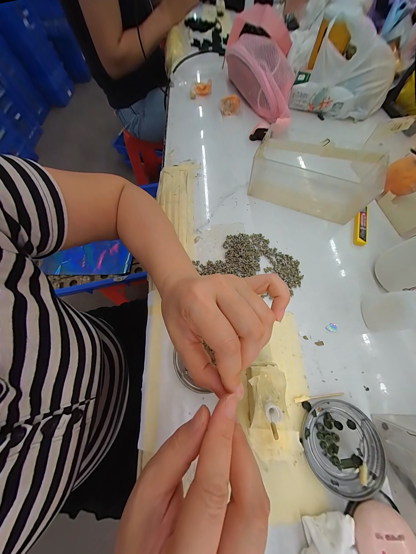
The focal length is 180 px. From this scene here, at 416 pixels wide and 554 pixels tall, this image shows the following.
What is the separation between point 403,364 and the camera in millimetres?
217

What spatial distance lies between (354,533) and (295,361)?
5.47 inches

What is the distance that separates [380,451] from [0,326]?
14.89 inches

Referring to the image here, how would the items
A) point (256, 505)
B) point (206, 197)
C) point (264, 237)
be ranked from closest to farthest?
point (256, 505) → point (264, 237) → point (206, 197)

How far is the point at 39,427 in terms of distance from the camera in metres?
0.161

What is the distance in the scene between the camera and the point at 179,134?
431mm

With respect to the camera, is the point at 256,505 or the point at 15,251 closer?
the point at 256,505

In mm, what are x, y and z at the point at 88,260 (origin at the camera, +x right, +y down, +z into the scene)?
(-412, -57, 609)

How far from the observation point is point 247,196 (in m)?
0.325

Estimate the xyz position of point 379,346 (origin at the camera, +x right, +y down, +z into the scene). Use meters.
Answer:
(0.217, 0.088, 0.224)

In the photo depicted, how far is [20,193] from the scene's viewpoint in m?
0.156

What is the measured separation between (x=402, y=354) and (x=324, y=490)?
17.8 cm

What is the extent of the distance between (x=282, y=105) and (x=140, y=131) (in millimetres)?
688

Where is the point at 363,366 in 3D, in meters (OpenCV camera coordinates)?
(0.192, 0.110, 0.218)

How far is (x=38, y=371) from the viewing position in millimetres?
165

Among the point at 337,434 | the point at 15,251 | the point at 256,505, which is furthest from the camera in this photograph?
the point at 337,434

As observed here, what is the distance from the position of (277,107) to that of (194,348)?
0.501 m

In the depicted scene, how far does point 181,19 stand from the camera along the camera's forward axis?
59.0cm

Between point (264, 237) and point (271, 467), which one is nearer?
point (271, 467)

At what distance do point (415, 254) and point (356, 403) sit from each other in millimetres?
194

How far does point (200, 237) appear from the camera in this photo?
0.977ft

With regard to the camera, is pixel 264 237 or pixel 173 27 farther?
pixel 173 27

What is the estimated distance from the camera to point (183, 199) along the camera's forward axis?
326 mm
